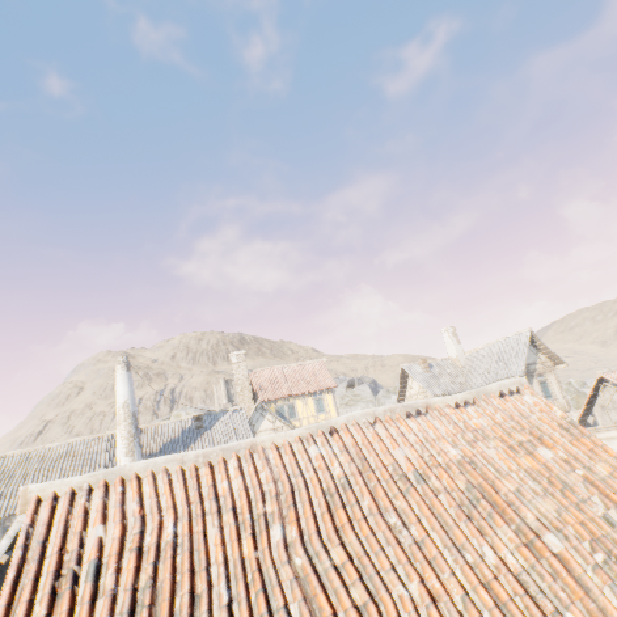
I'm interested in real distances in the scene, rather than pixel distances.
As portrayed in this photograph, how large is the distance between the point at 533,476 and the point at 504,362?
87.0 feet

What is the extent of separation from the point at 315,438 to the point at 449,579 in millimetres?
2507

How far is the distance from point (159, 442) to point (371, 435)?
1998 cm

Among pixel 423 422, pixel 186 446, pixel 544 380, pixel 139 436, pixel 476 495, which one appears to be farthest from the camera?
pixel 544 380

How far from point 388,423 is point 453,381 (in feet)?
90.8

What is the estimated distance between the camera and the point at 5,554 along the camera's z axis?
5.45 metres

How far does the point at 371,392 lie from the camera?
7584 cm

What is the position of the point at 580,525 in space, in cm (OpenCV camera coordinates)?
(325, 262, 497)

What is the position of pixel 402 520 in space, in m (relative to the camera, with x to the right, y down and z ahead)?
(1.13, 2.57, 5.02)

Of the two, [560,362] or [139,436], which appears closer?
[139,436]

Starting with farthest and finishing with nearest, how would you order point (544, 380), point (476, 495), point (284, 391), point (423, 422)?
point (284, 391) → point (544, 380) → point (423, 422) → point (476, 495)

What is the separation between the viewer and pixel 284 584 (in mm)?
4328

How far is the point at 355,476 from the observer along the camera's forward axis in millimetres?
5580

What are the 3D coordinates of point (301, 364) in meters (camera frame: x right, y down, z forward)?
(-0.58, 5.40, 38.56)

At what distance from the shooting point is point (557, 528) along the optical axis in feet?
16.2

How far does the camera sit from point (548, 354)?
2992cm

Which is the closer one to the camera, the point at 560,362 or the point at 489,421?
the point at 489,421

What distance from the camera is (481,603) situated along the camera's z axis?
4.18 meters

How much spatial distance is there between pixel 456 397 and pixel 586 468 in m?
2.00

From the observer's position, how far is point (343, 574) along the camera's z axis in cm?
443

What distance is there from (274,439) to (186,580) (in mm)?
2167

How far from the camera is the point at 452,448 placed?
6.03 meters

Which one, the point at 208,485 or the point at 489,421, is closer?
the point at 208,485
